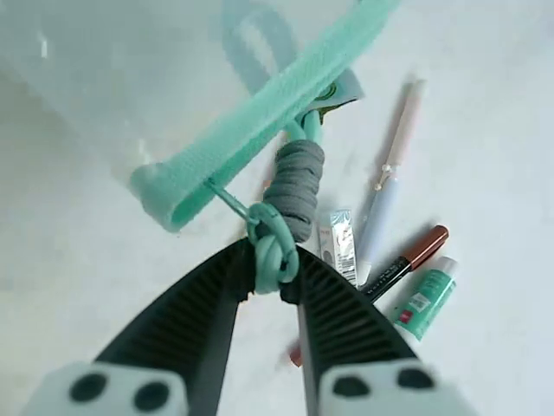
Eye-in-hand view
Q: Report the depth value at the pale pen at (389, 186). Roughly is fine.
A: 27 centimeters from the camera.
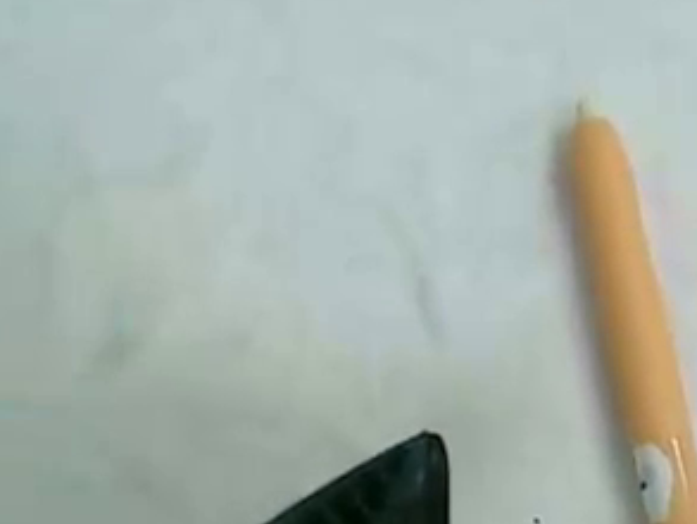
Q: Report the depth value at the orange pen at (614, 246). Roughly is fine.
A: 20 centimeters from the camera.
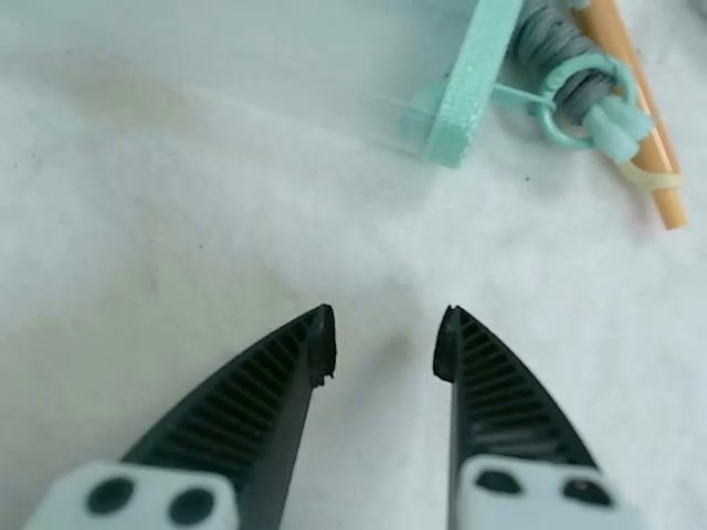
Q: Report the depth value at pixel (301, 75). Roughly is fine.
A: 15 centimeters from the camera.
